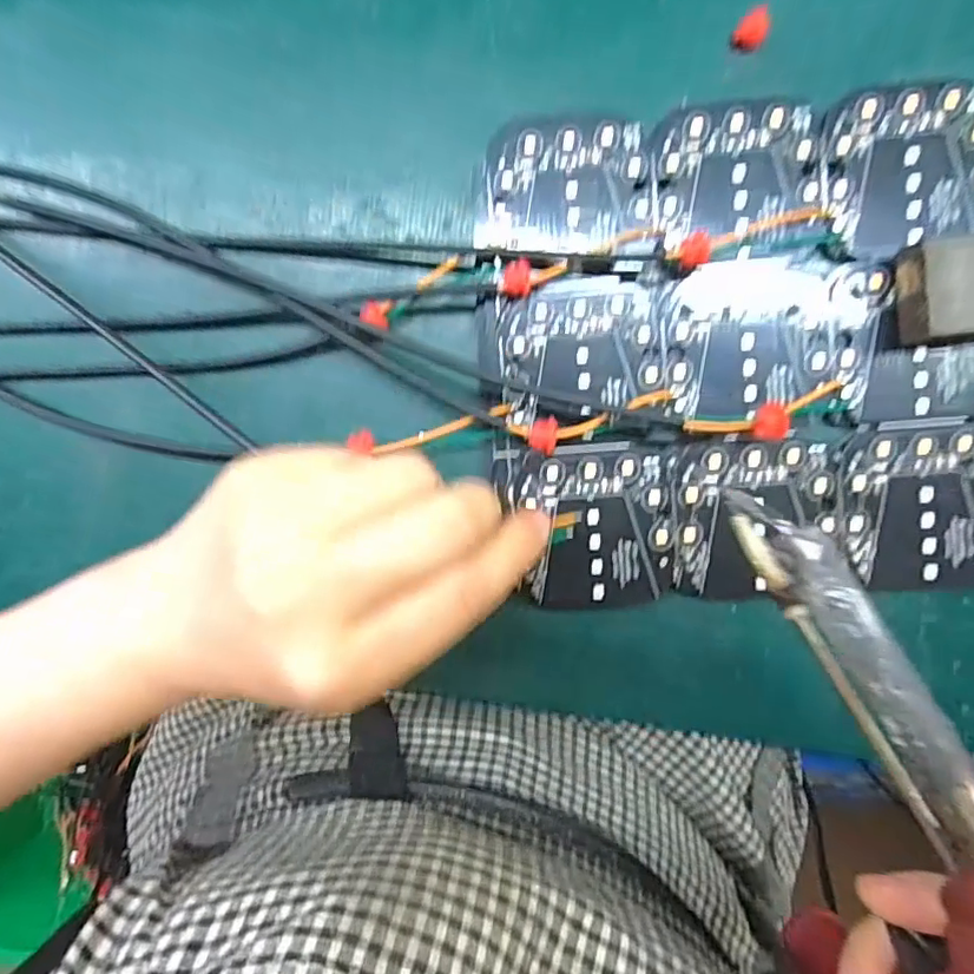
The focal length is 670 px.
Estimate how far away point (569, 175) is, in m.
0.217
